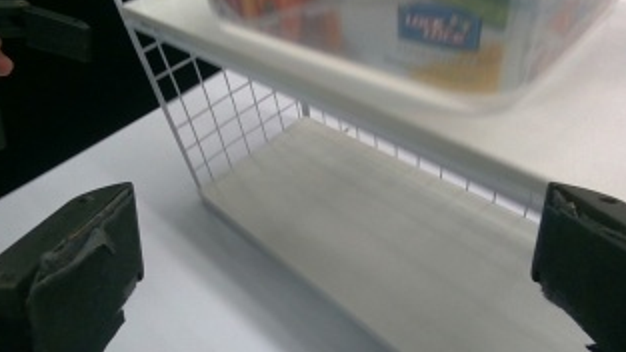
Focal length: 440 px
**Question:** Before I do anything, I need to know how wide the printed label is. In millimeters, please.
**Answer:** 12 mm.

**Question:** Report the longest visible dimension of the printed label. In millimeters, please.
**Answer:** 28 mm.

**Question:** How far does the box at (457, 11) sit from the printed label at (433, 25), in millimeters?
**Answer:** 10 mm.

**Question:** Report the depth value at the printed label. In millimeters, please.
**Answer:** 145 mm.

